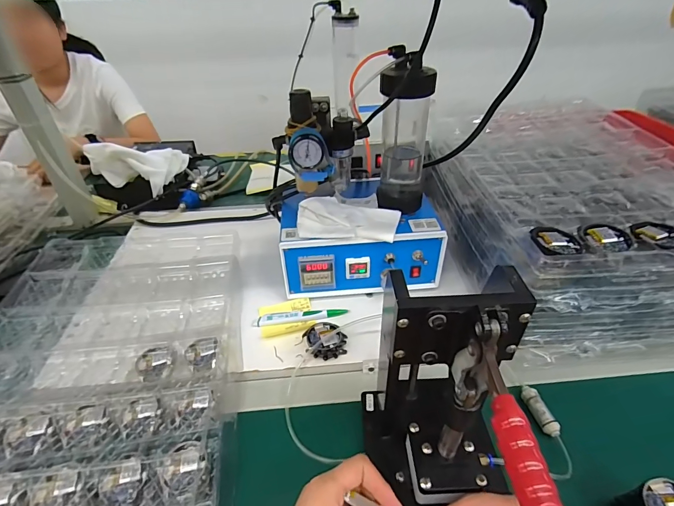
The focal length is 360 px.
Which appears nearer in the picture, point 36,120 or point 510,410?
point 510,410

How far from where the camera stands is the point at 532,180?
0.546 m

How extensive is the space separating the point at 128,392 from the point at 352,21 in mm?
691

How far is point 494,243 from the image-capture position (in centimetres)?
45.3

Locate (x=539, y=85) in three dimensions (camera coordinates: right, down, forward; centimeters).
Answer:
(89.1, -73.6, 159.5)

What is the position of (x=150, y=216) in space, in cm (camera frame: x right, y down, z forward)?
(-38.4, -7.6, 74.9)

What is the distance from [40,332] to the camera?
46.7cm

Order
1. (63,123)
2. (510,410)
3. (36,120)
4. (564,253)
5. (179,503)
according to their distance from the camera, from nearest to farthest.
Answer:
(510,410) → (179,503) → (564,253) → (36,120) → (63,123)

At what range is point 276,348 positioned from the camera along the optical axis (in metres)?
0.483

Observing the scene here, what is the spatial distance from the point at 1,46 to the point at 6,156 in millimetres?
341

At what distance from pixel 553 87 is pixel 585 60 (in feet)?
0.587

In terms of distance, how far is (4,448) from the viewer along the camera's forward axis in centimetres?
36.9

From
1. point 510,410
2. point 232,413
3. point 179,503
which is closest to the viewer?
point 510,410

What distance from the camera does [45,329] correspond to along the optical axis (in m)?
0.476

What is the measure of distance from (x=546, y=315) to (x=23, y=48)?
127.8cm

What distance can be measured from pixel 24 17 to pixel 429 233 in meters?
1.112

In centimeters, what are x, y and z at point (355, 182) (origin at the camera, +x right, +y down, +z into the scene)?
(3.2, -12.2, 63.1)

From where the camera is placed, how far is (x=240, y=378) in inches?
17.61

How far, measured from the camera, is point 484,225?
18.87 inches

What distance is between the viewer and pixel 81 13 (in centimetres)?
103.6

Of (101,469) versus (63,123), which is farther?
(63,123)

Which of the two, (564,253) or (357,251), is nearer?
(564,253)

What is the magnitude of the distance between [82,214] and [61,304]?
32.5 centimetres
